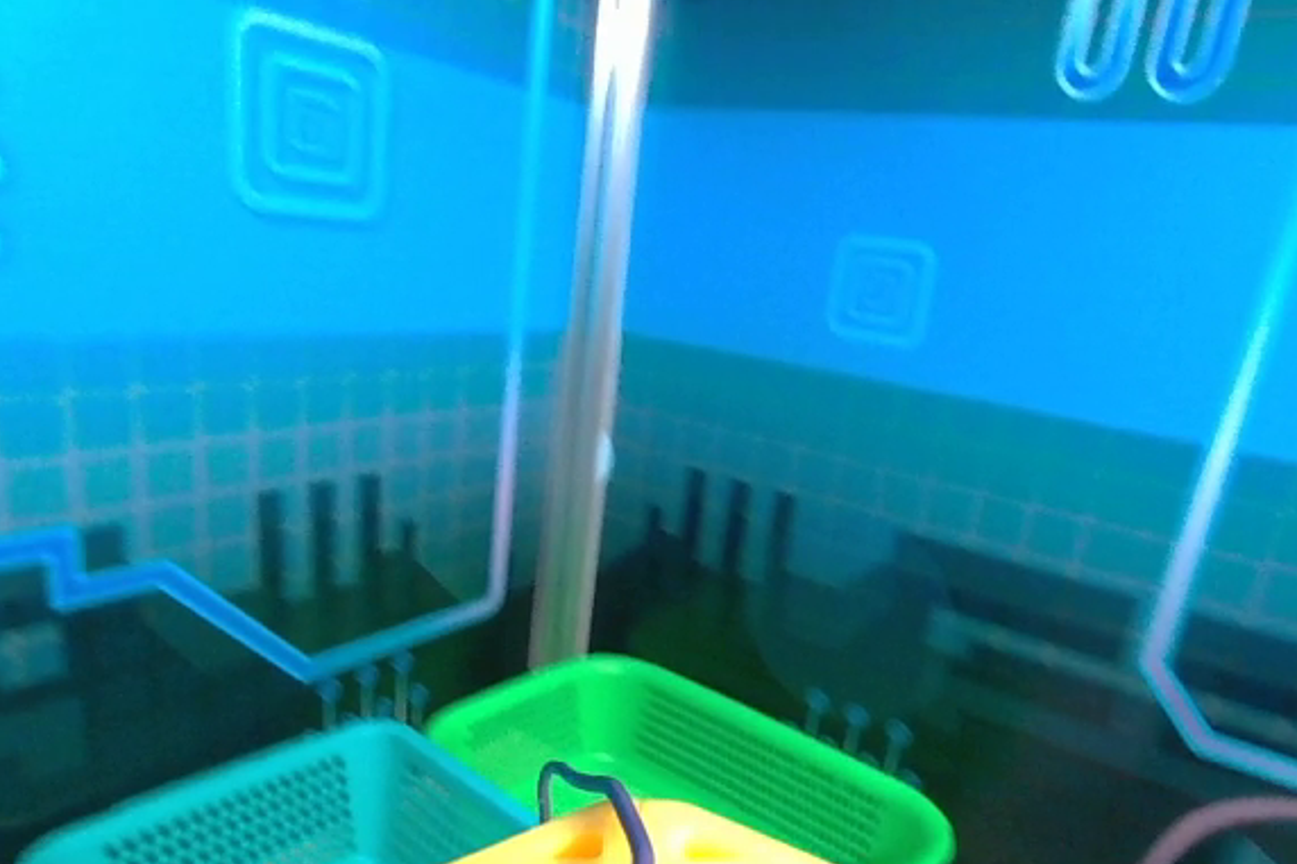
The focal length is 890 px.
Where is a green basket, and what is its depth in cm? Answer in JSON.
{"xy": [626, 720], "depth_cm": 85.4}
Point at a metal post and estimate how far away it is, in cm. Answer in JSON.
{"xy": [622, 17], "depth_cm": 72.3}
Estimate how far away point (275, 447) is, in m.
0.600
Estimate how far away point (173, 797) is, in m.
0.573
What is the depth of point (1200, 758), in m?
0.599
